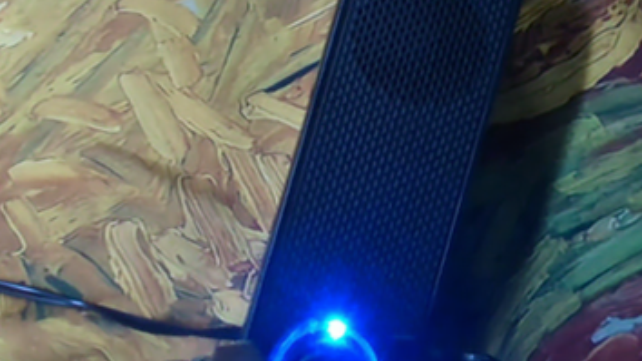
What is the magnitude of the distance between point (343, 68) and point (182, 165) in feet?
0.295

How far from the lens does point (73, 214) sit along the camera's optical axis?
320 millimetres

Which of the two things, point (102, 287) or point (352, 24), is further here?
point (102, 287)

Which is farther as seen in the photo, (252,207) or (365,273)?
(252,207)

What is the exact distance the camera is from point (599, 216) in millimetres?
315

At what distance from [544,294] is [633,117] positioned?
0.077 meters

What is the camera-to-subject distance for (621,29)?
0.311 meters

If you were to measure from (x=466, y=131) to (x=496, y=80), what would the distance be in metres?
0.019

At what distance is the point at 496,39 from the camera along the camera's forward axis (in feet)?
0.861

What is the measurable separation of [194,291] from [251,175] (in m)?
0.050

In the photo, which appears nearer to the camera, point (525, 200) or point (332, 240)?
point (332, 240)

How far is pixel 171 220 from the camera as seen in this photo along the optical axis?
12.57 inches

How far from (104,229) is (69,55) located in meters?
0.069

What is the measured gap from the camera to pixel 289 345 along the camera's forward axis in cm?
26.3

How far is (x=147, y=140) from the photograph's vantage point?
1.047ft

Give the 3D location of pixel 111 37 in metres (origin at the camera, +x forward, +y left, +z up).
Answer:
(0.318, 0.081, 0.056)

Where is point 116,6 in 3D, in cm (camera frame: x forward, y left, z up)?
(31.7, 7.9, 6.8)

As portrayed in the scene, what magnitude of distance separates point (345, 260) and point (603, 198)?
0.114 m

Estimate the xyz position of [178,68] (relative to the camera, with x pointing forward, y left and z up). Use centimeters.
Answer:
(31.8, 5.5, 4.4)

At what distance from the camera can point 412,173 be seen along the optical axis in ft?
0.866

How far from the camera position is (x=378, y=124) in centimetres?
26.3
